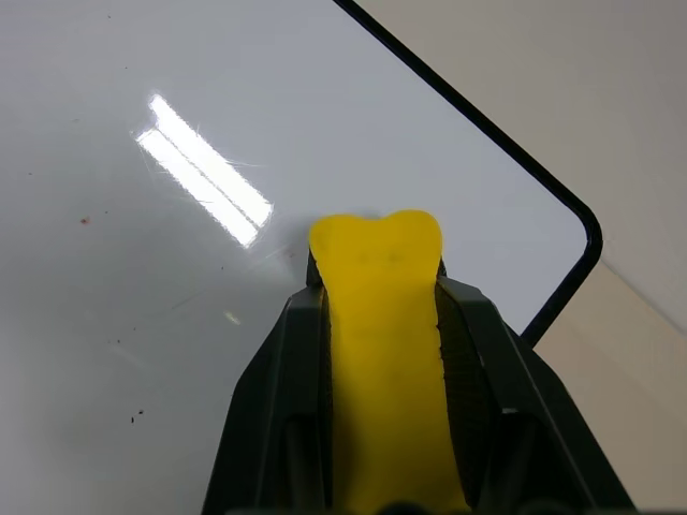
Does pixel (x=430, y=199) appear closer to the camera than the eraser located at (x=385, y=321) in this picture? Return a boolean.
False
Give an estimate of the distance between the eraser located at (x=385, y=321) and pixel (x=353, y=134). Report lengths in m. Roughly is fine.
0.06 metres.
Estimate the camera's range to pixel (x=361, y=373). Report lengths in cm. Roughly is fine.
9 centimetres.
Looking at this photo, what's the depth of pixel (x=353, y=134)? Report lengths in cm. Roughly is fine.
12 centimetres.
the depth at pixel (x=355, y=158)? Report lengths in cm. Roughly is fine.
12 centimetres.
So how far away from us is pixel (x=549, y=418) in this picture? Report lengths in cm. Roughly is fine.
6 centimetres.
